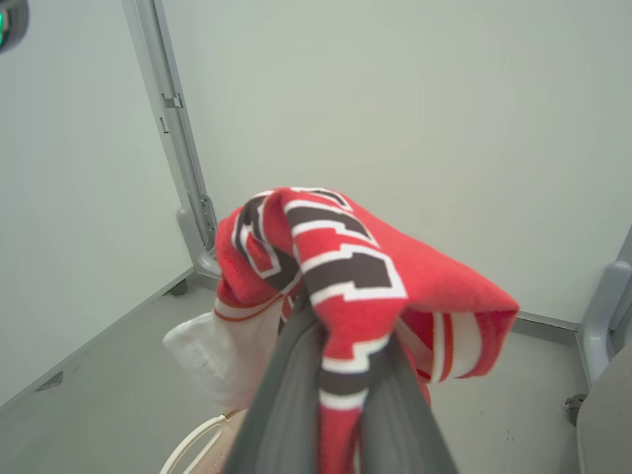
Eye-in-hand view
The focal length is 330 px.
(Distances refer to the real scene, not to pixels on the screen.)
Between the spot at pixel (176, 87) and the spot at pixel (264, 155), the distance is 27.2 centimeters.
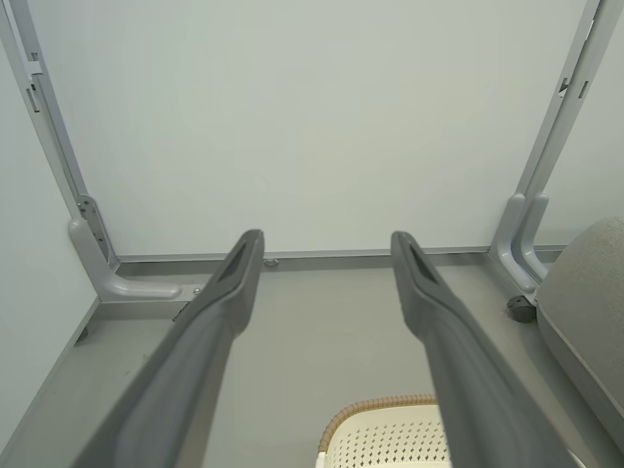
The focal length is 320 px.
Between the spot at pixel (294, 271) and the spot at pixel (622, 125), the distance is 84.1 centimeters.
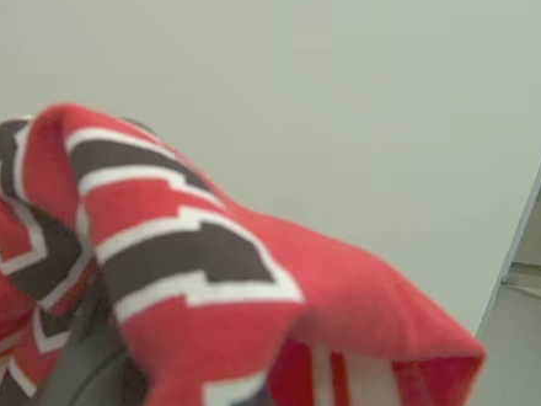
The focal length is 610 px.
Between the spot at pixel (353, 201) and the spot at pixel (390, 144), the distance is 8.2 centimeters.
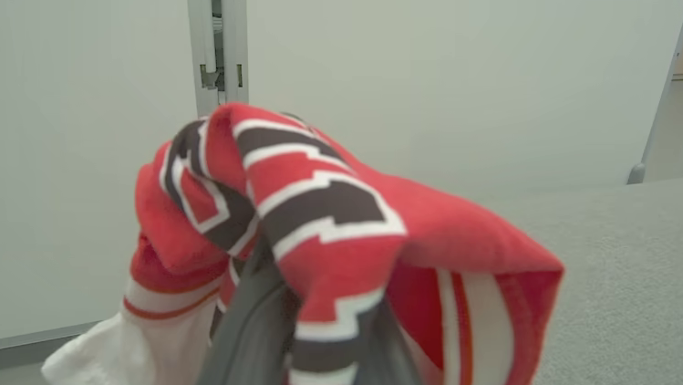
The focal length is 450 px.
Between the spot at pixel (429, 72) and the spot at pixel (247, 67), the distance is 32.3 centimeters.
